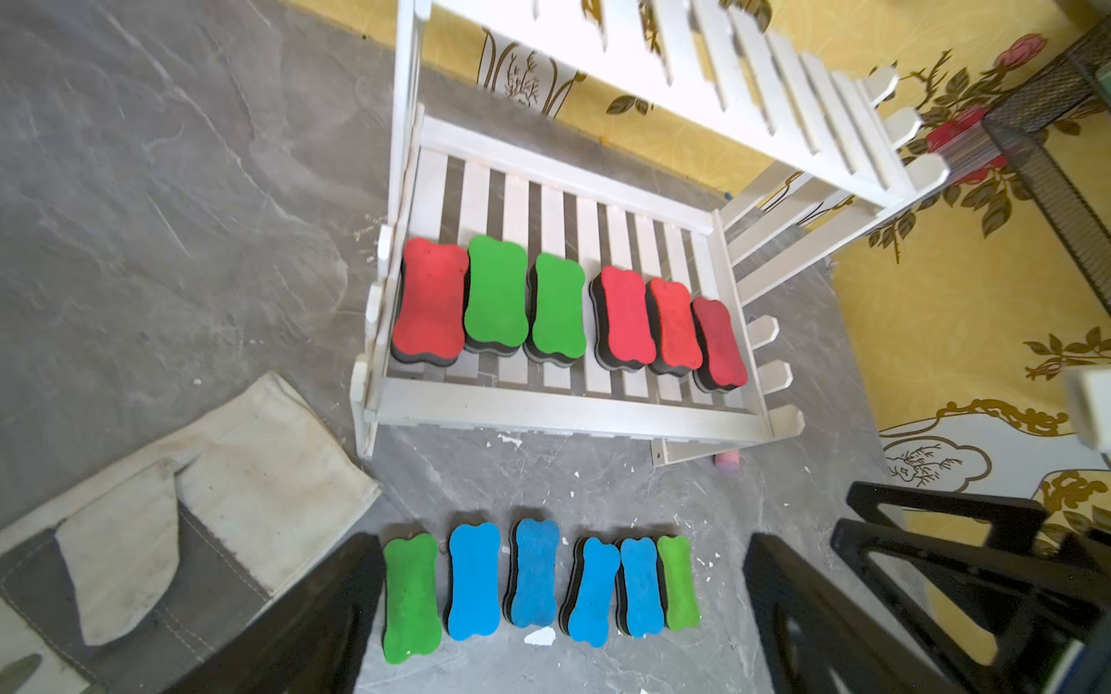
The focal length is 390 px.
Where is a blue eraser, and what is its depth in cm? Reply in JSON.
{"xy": [476, 541], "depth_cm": 30.4}
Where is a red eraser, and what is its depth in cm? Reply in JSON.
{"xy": [430, 336], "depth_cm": 21.0}
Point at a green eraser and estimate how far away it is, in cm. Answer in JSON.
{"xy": [414, 630], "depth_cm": 26.7}
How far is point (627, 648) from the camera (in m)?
0.34
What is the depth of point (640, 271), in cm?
33.7
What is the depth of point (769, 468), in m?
0.48
